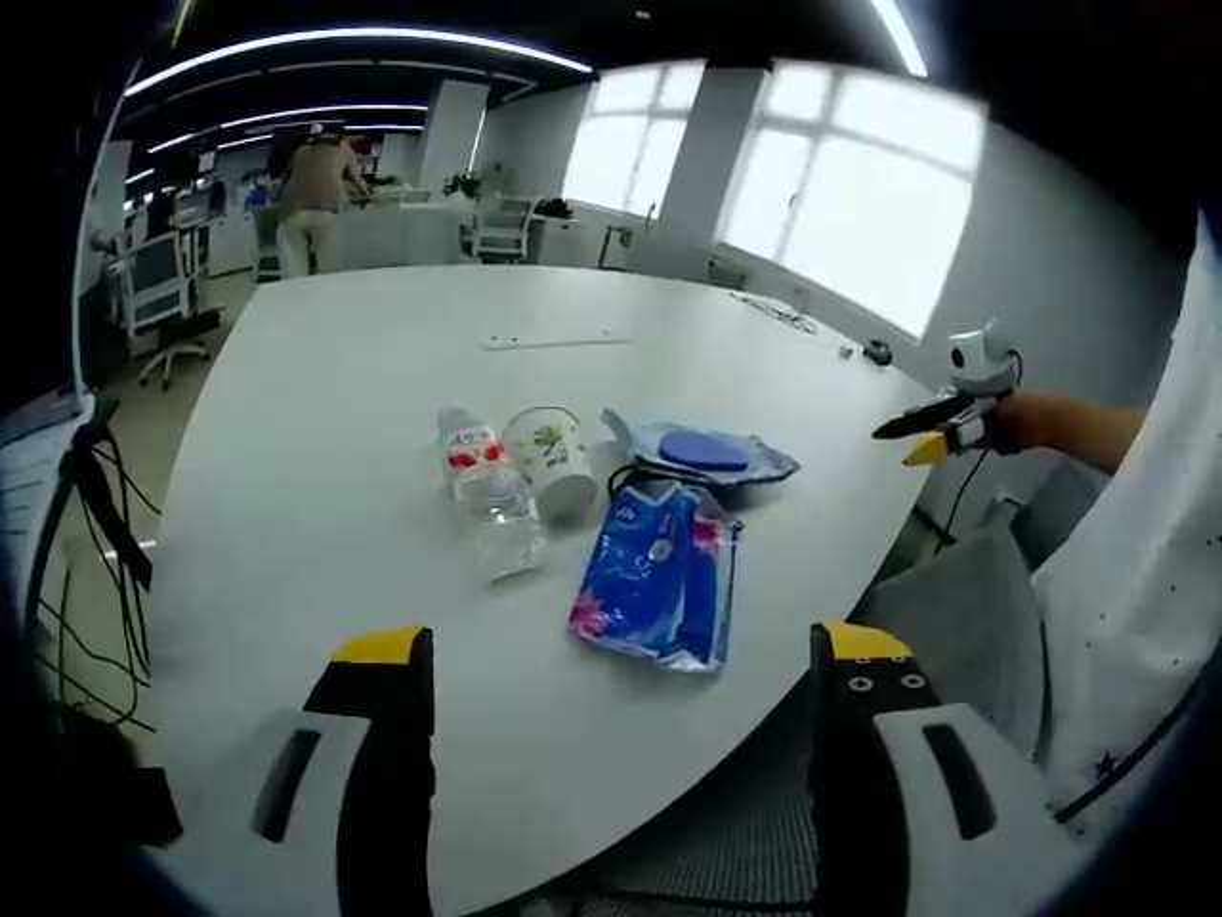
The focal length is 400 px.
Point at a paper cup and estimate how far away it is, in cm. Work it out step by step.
Pixel: (545, 444)
Edge pixels: (534, 407), (567, 515)
Size in the image = √((567 - 534)² + (515 - 407)²) = 113 px
Real size ≈ 9.8 cm
Depth = focal length × real size / size in the image = 400 × 9.8 / 113 = 34.7 cm
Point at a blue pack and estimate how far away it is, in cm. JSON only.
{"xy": [655, 597], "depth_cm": 26.4}
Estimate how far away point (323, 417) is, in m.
0.353
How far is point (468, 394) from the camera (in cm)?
46.0
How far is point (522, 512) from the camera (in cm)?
27.8
